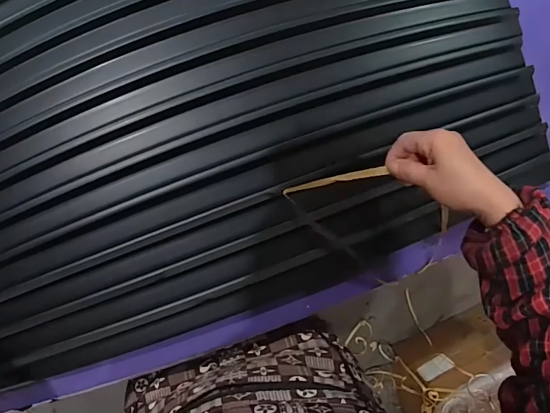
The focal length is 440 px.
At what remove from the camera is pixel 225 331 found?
1.571ft

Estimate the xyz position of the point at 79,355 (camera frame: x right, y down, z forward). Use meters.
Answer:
(-0.225, 0.171, 0.444)

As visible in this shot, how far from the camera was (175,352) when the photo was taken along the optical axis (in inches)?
18.56

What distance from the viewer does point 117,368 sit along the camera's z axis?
0.463m

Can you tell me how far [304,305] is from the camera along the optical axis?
50.1cm

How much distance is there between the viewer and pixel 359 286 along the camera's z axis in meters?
0.505

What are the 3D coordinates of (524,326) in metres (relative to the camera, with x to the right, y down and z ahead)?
(0.214, 0.101, 0.320)

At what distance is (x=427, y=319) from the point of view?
130.9 centimetres

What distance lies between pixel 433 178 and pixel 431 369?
3.197ft

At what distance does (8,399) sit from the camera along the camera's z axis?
45.3 centimetres

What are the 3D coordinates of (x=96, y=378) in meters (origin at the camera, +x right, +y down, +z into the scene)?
(-0.214, 0.206, 0.463)

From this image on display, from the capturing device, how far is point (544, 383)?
27.0 cm

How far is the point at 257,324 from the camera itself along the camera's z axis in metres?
0.488

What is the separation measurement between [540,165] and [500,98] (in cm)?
10.9

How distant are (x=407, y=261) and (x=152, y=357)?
1.061 ft

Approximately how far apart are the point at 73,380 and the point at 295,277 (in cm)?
29.7
